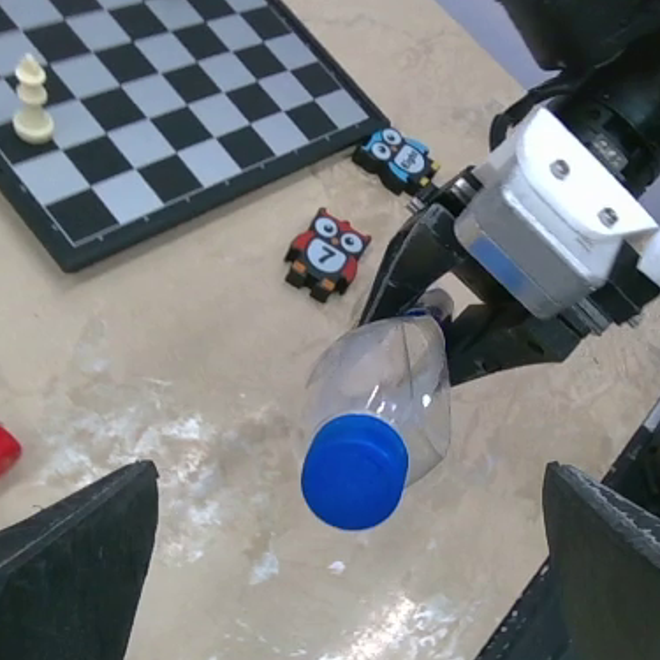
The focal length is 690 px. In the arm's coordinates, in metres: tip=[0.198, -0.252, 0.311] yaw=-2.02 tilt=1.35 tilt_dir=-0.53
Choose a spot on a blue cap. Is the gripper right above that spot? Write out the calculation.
Blue cap: pixel (358, 462)
Where the gripper would land: (181, 636)
Offset right in the image ≈ 0.015 m
Offset up in the image ≈ 0.018 m
Image right, in the arm's axes = (cos(yaw), sin(yaw)) = (cos(-2.02), sin(-2.02)) = (-0.434, -0.901)
Image up, in the arm's axes = (-sin(yaw), cos(yaw)) = (0.901, -0.434)
Move = offset right * image right + offset up * image up = 0.015 * (-0.434, -0.901) + 0.018 * (0.901, -0.434) = (0.010, -0.021) m
New position = tip + move = (0.198, -0.252) + (0.010, -0.021) = (0.208, -0.273) m
Distance to move = sqrt(0.010^2 + (-0.021)^2) = 0.023 m
Lined up (within 0.02 m)? 0.023 >= 0.02, so no
